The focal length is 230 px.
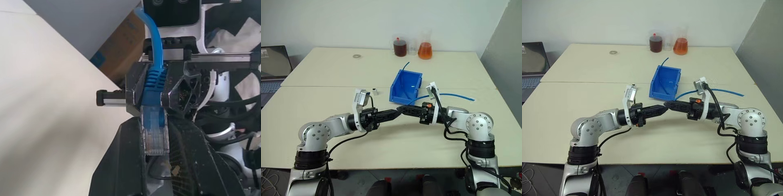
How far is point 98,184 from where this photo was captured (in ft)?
0.208

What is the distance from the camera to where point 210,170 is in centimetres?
6.4

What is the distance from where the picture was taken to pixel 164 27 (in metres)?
0.167

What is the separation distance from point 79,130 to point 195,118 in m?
0.196

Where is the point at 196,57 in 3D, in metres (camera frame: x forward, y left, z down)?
(0.159, -0.046, -0.028)

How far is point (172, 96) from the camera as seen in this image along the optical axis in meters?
0.105

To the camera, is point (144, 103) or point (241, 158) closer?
point (144, 103)

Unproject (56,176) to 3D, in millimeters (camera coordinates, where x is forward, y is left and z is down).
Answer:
(282, 91, 96)

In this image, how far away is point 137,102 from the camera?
107 millimetres

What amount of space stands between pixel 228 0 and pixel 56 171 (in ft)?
0.853

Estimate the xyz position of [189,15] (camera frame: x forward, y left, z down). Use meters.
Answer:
(0.158, -0.040, -0.056)

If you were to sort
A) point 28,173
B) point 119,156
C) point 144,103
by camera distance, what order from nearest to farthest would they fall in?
point 119,156, point 144,103, point 28,173

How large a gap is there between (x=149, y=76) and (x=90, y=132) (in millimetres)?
304

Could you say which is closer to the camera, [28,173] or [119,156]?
[119,156]

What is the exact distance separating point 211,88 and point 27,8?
1.919 feet

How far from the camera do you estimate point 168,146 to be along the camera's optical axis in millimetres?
88

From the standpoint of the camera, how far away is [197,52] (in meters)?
0.168

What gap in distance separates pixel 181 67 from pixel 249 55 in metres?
0.058

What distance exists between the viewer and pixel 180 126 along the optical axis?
0.276ft

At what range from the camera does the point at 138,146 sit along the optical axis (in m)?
0.072

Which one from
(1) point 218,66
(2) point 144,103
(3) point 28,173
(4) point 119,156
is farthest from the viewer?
(3) point 28,173

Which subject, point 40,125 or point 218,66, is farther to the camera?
point 40,125

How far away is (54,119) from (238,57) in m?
0.284
